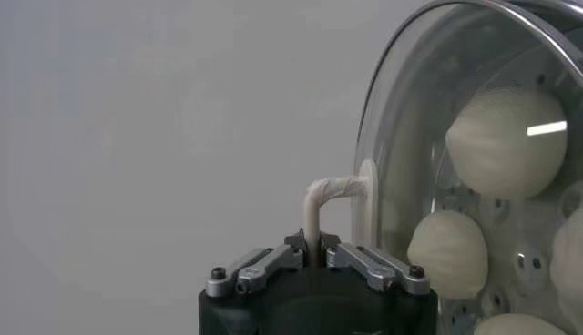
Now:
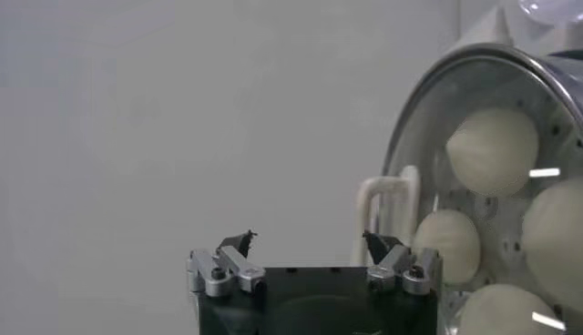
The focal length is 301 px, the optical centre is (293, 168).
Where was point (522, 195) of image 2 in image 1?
[542, 198]
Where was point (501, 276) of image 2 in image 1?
[515, 297]
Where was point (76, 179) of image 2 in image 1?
[40, 183]
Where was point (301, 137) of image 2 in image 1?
[285, 125]
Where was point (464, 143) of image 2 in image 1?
[467, 132]
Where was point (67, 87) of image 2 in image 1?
[21, 81]
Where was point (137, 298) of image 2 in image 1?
[114, 308]
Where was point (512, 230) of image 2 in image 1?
[529, 241]
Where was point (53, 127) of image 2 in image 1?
[8, 127]
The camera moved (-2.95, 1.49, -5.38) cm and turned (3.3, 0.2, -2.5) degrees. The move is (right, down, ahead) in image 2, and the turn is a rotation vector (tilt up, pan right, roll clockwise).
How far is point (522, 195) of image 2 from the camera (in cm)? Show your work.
Same point in image 1: (542, 198)
Lens distortion: small
Without the rotation = (542, 198) rotated by (-3.3, -0.2, 2.5) degrees = (540, 226)
Parallax in y = 226 - 195 = 31 px
Pixels from centre = 226 - 168 = 58 px
Depth = (focal length · move down - pixels from centre · move ahead) / parallax = (301 · 1.49 - 58 · (-5.38)) / 31 = (448.49 - (-312.04)) / 31 = 760.53 / 31 = 24.5 cm
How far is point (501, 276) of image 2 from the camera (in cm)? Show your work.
Same point in image 1: (515, 297)
Lens distortion: small
Without the rotation = (515, 297) rotated by (-3.3, -0.2, 2.5) degrees = (513, 328)
Parallax in y = 328 - 276 = 52 px
Pixels from centre = 328 - 168 = 160 px
Depth = (focal length · move down - pixels from centre · move ahead) / parallax = (301 · 1.49 - 160 · (-5.38)) / 52 = (448.49 - (-860.8)) / 52 = 1309.29 / 52 = 25.2 cm
